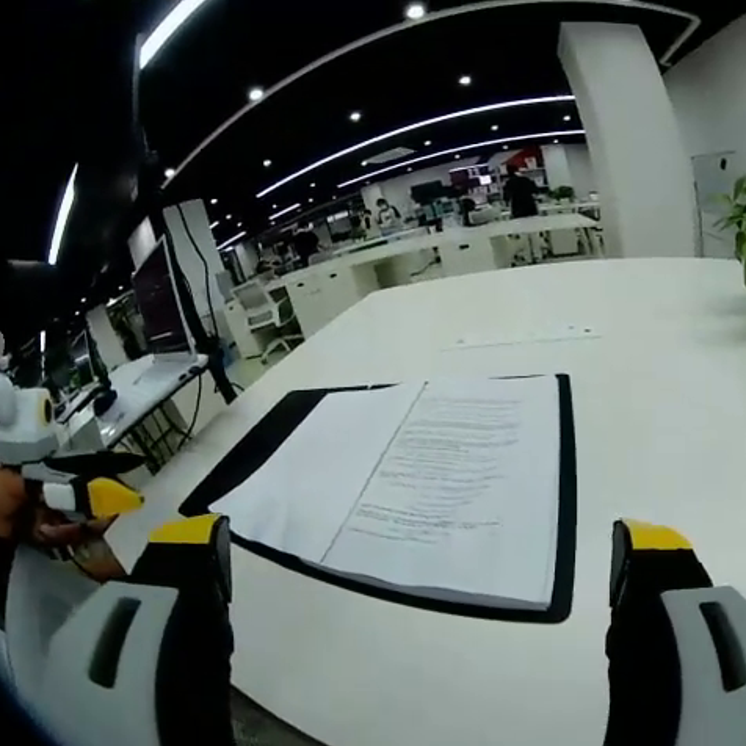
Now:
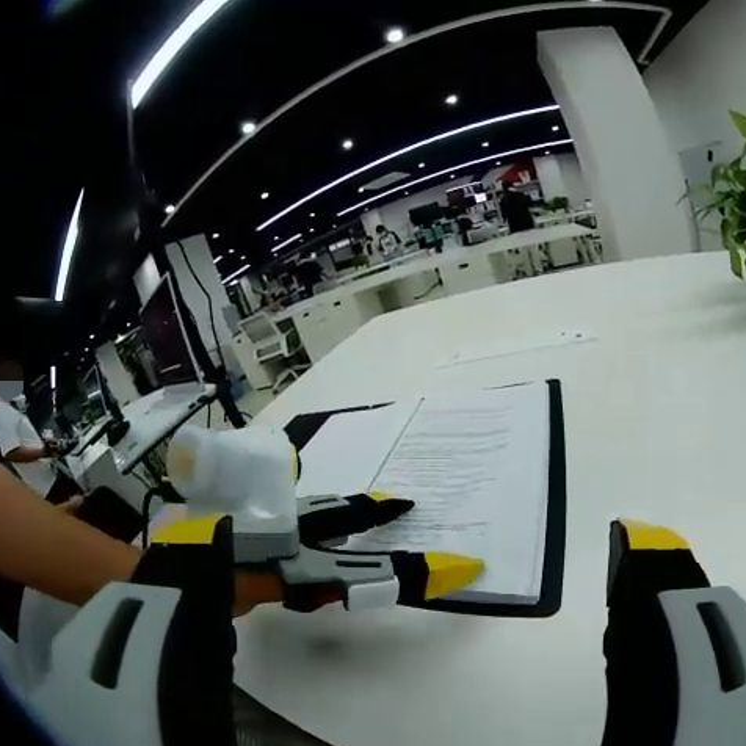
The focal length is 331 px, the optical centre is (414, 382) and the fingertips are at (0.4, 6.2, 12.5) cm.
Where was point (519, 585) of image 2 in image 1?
[531, 590]
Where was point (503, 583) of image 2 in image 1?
[514, 588]
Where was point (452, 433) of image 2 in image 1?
[458, 423]
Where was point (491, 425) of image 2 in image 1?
[499, 418]
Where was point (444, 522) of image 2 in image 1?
[452, 519]
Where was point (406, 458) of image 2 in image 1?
[410, 447]
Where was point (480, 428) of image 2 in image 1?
[488, 420]
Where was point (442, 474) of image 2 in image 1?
[449, 467]
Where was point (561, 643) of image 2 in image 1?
[568, 647]
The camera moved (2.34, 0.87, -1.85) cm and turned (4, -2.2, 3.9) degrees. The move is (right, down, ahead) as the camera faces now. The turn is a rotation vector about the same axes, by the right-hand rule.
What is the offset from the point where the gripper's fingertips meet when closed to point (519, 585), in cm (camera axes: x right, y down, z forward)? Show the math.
Same point in image 1: (531, 590)
Lens distortion: too large to triangulate
Depth by eye ≈ 18.6 cm
Right of the camera ≈ 7.1 cm
Down from the camera ≈ 13.7 cm
From the fingertips = (right, down, depth) − fingertips = (7.1, 13.7, 18.6) − (0.4, 6.2, 12.5) = (6.7, 7.5, 6.1) cm
Between the fingers? no
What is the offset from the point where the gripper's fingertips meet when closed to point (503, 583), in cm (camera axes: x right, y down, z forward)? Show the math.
Same point in image 1: (514, 588)
Lens distortion: too large to triangulate
Depth by eye ≈ 19.2 cm
Right of the camera ≈ 6.2 cm
Down from the camera ≈ 13.9 cm
From the fingertips = (right, down, depth) − fingertips = (6.2, 13.9, 19.2) − (0.4, 6.2, 12.5) = (5.8, 7.7, 6.7) cm
Between the fingers? no
